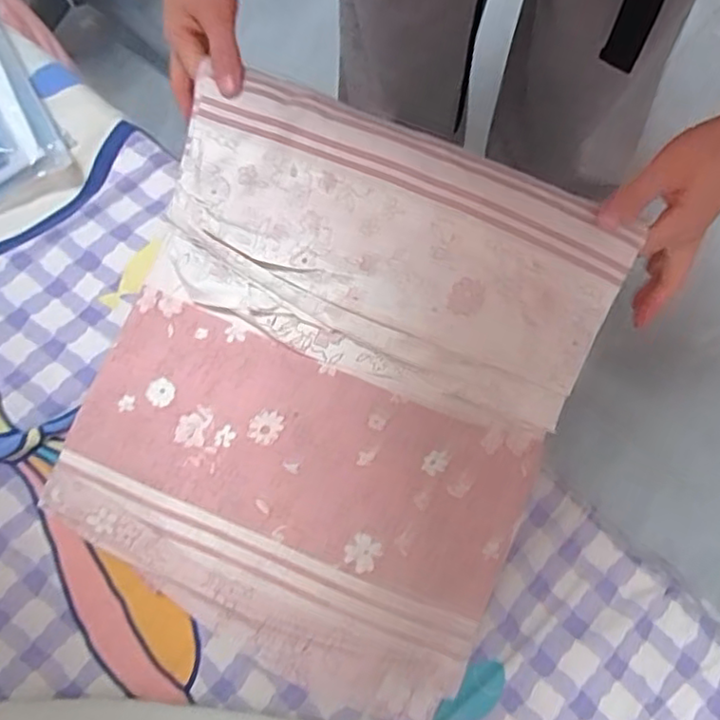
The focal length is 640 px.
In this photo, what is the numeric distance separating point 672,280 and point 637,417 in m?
0.704

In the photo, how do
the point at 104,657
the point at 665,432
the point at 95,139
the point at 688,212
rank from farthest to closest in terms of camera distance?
the point at 665,432 > the point at 95,139 > the point at 104,657 > the point at 688,212

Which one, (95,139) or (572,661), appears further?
(95,139)

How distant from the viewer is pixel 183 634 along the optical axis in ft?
1.547

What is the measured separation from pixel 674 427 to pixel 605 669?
739mm

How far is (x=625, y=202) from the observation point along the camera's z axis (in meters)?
0.430

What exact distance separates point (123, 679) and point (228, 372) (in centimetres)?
23.4

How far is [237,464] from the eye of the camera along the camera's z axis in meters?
0.485

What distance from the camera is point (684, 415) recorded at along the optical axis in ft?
3.560

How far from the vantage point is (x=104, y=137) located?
0.590 metres

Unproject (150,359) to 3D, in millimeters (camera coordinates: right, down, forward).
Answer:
(-163, 0, 508)

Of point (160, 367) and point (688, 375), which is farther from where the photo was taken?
point (688, 375)

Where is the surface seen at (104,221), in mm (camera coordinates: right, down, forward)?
(-220, -120, 568)

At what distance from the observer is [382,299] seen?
0.490 m

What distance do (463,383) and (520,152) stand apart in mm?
456

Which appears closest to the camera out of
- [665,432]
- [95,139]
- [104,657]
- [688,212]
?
[688,212]

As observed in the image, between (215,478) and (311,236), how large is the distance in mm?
199

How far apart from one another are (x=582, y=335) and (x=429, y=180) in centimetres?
15.8

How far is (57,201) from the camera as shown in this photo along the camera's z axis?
56.8cm

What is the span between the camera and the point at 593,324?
1.492ft

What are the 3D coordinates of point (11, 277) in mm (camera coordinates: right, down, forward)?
(-290, -68, 549)

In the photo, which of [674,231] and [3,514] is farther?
[3,514]

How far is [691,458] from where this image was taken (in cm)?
104.9
